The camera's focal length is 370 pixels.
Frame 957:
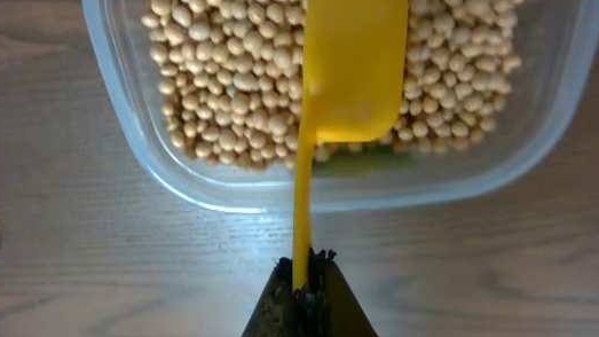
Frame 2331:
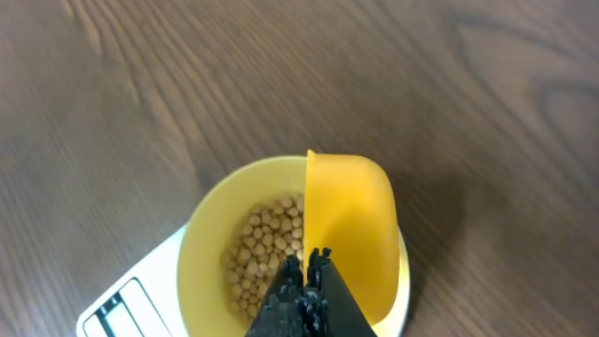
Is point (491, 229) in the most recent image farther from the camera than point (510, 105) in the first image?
Yes

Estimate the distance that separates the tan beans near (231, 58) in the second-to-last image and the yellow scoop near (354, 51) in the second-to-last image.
4.6 cm

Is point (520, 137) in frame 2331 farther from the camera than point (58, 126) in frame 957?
Yes

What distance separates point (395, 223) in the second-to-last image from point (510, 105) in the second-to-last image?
12.4 cm

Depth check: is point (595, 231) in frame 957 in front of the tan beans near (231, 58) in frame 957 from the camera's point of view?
No

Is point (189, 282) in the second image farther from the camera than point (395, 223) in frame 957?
No

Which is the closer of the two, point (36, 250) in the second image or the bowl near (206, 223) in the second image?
The bowl near (206, 223) in the second image

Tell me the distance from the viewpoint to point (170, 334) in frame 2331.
24.8 cm

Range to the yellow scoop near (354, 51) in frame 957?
13.0 cm

